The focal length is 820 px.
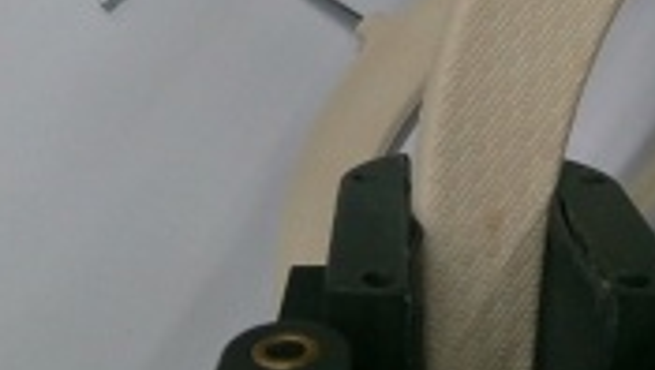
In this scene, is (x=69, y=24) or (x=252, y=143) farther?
(x=69, y=24)

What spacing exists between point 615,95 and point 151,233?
10.2 cm

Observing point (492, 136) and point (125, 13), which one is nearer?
point (492, 136)

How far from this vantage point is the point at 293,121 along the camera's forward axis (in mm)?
181

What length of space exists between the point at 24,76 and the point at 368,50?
0.090 metres

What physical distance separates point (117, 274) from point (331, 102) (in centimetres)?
5.8

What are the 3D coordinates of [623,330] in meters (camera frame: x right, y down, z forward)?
(0.026, 0.013, 0.070)

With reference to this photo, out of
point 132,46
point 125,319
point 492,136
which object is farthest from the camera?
point 132,46

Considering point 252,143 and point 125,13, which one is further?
point 125,13

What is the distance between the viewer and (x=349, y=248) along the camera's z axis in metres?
0.079

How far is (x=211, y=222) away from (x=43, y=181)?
0.046 meters

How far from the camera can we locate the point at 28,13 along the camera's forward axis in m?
0.220

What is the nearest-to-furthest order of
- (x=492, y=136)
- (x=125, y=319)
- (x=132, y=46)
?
(x=492, y=136) < (x=125, y=319) < (x=132, y=46)

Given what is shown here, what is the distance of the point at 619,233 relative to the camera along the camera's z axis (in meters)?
0.079

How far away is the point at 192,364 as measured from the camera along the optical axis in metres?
0.162

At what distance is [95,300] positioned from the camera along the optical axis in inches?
6.91

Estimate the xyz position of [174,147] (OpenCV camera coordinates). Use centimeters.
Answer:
(-3.4, -0.9, 18.7)

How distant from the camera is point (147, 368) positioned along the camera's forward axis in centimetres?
16.5

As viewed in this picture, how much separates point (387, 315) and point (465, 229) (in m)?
0.016

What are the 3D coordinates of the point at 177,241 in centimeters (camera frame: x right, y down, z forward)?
(-3.1, 1.2, 17.6)

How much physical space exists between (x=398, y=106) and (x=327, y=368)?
0.354 feet

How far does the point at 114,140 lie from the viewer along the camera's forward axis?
193 mm

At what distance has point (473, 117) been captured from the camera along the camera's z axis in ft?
0.262
